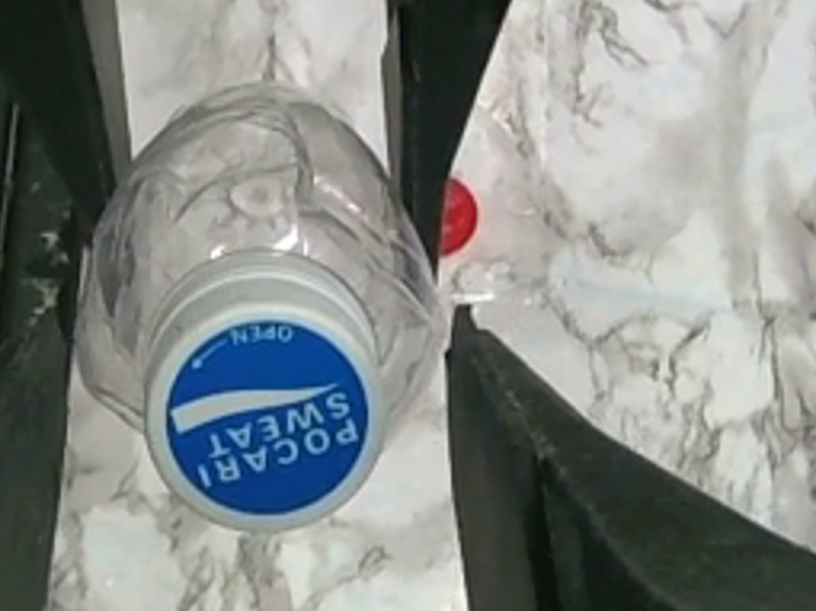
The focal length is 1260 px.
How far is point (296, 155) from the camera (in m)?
0.21
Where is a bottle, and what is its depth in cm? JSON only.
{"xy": [257, 315], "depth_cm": 14.9}
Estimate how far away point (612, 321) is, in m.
0.49
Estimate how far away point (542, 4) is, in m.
0.51
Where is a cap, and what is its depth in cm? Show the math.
Position in the image: (267, 423)
Opposite edges: (265, 254), (265, 529)
Size in the image = 529 - 254 = 275 px
True size ~ 3.4 cm
Distance from the camera = focal length * true size / size in the image = 1260 * 3.4 / 275 = 15.6 cm
